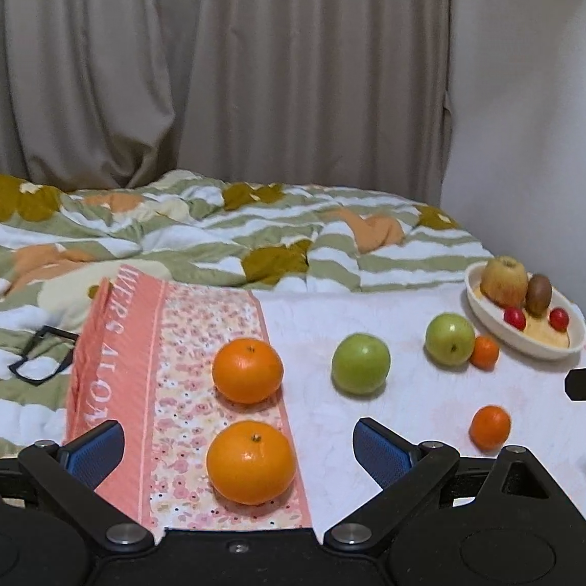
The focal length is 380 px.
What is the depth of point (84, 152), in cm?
117.9
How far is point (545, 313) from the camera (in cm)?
42.3
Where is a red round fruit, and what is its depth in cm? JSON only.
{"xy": [513, 314], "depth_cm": 38.4}
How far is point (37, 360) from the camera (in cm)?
63.1
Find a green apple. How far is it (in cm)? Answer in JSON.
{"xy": [359, 369], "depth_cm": 30.8}
